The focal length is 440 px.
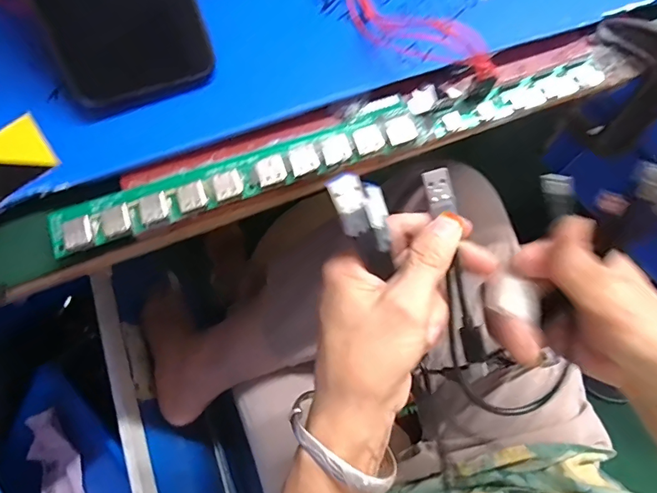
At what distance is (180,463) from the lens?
0.500 m

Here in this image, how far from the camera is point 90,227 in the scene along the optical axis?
8.79 inches

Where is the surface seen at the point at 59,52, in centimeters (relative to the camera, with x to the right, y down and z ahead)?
(-13.5, -9.8, 22.1)

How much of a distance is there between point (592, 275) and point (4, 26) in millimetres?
346

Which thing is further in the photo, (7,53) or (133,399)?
(133,399)

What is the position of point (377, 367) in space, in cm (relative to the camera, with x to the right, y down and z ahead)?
(2.1, 5.3, 19.3)

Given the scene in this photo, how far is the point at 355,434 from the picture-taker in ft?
0.643

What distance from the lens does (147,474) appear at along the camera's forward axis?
1.438 feet

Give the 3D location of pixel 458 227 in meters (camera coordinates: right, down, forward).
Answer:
(0.064, -0.009, 0.216)

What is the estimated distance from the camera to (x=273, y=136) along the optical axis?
0.795 ft

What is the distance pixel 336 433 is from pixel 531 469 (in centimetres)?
27.1

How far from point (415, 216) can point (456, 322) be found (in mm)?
60

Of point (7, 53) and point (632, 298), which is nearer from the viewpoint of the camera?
point (632, 298)

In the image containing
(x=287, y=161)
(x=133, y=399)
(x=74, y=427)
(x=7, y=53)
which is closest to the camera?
(x=287, y=161)

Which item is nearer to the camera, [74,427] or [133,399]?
[133,399]

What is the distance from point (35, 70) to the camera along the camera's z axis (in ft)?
0.825

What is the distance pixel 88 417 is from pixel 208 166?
454 mm

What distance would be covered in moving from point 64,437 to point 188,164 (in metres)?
0.455

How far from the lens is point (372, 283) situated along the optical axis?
0.211m

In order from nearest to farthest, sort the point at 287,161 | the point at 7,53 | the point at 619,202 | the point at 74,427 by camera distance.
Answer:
the point at 619,202
the point at 287,161
the point at 7,53
the point at 74,427

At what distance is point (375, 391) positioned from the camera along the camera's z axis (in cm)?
19.4

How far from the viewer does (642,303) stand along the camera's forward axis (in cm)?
21.0

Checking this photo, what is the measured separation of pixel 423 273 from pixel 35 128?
0.736 feet
